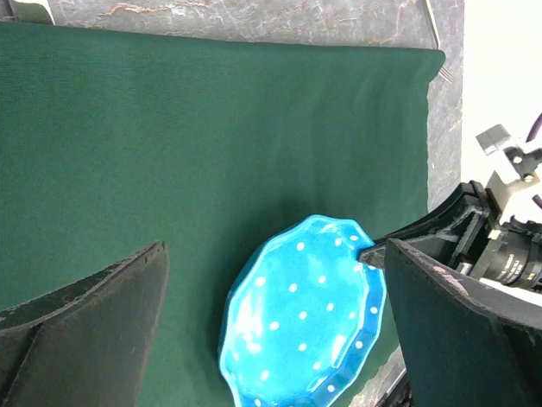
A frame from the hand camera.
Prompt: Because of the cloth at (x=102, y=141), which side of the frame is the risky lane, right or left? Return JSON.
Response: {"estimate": "left"}

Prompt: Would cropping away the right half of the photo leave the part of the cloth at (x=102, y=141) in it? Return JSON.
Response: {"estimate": "yes"}

